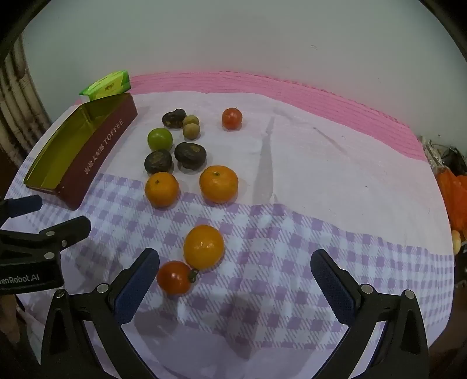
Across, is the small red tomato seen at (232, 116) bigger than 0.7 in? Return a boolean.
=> True
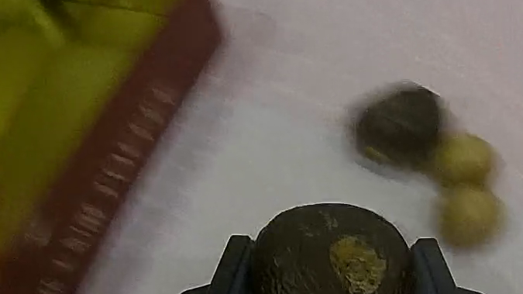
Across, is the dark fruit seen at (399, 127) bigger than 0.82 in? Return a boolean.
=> True
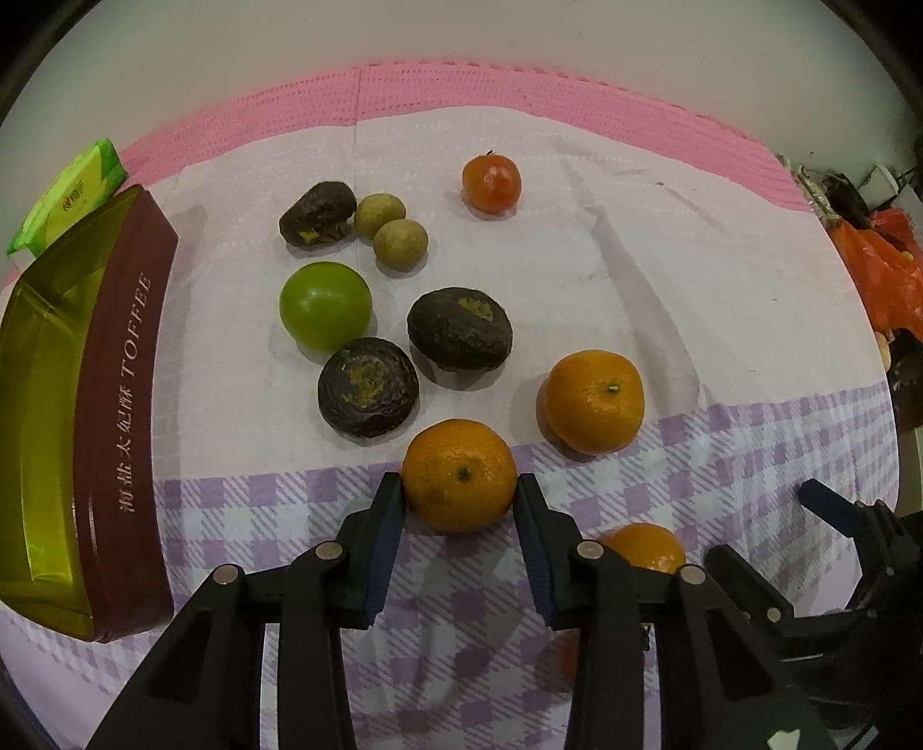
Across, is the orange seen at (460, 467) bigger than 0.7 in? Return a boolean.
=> True
